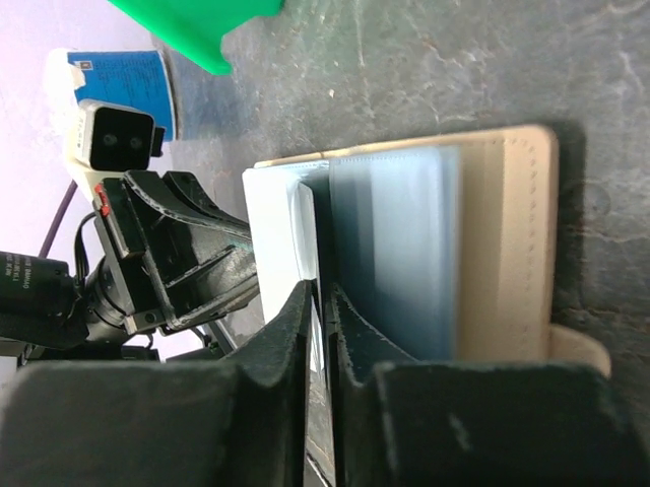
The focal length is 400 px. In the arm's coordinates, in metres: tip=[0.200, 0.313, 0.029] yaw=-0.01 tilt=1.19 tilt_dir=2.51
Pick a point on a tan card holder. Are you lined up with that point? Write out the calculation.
Tan card holder: pixel (509, 162)
Spot straight below the gripper: (317, 291)
Error right in the picture ≈ 0.063 m
Error up in the picture ≈ 0.054 m
Picture right, in the arm's axes = (cos(yaw), sin(yaw)) = (cos(-0.01), sin(-0.01)) = (1.000, -0.010)
Picture up, in the arm's axes = (-sin(yaw), cos(yaw)) = (0.010, 1.000)
Move = error right × picture right + error up × picture up = 0.063 × (1.000, -0.010) + 0.054 × (0.010, 1.000) = (0.064, 0.053) m
Goal = tip + move = (0.200, 0.313) + (0.064, 0.053) = (0.264, 0.366) m
Length of the move = √(0.064² + 0.053²) = 0.083 m
Lined up (within 0.02 m)? 0.083 ≥ 0.02, so no
